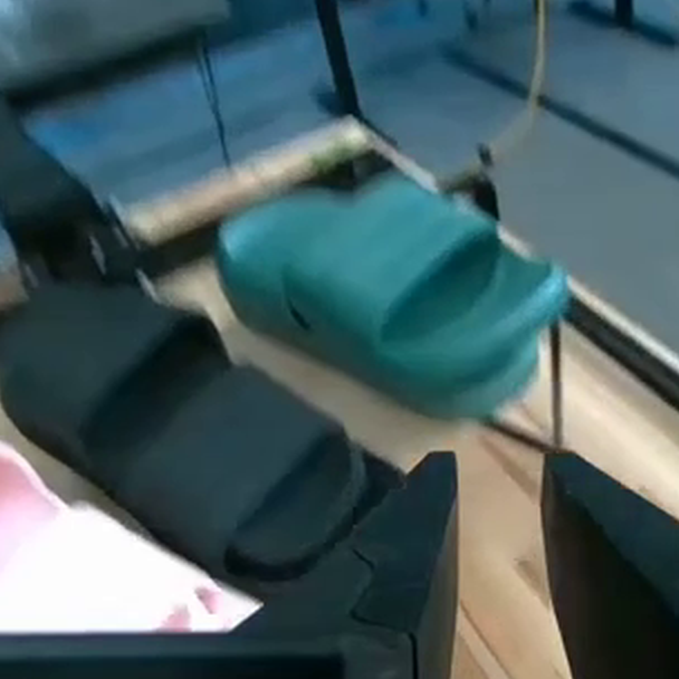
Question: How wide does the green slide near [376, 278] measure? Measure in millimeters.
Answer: Approximately 111 millimeters.

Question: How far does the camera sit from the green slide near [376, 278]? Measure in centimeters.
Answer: Maybe 38.5 centimeters.

